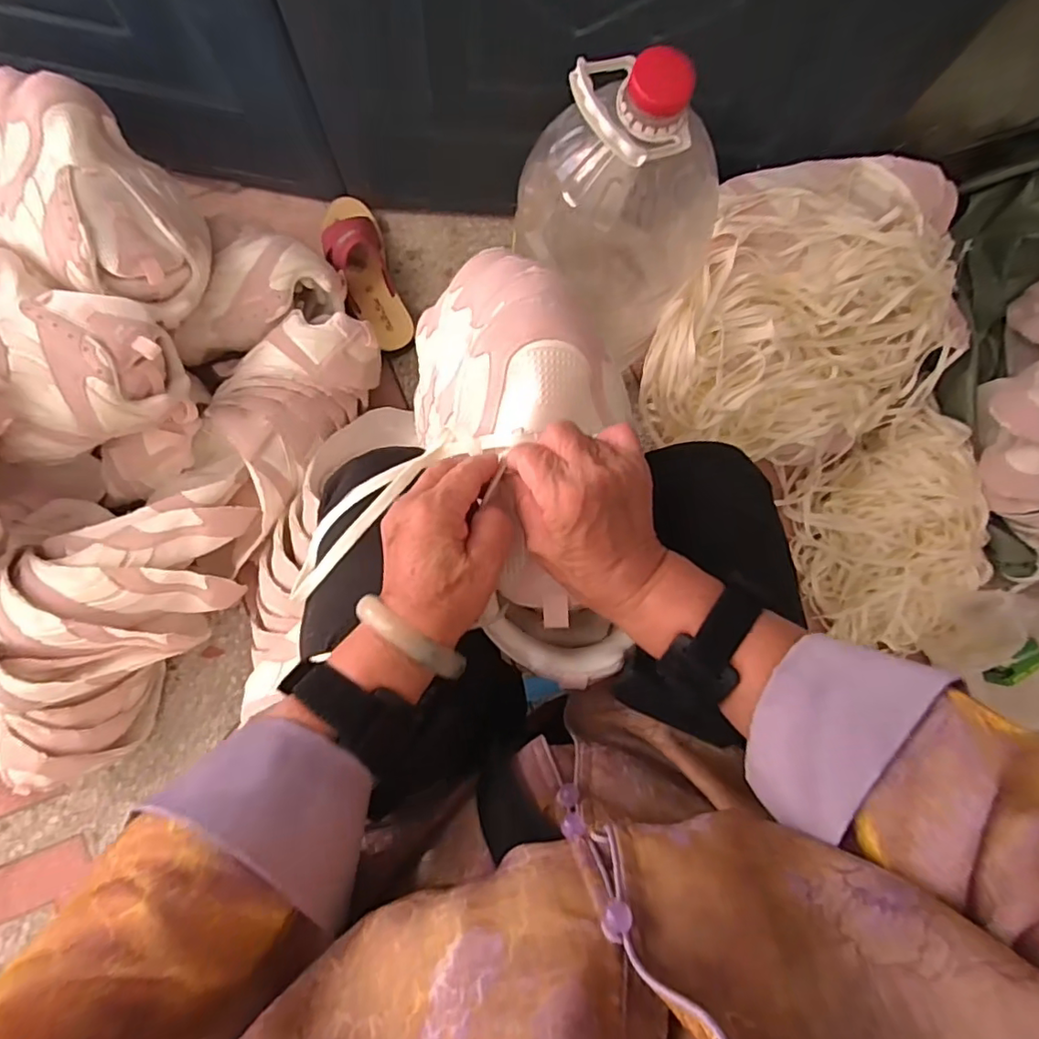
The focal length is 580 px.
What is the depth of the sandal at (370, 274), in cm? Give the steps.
Edge pixels: (338, 197), (392, 353)
True size ≈ 22.3 cm
Size in pixels = √((392 - 338)² + (353 - 197)²) = 165 px
Distance = focal length × true size / size in pixels = 580 × 22.3 / 165 = 78.4 cm
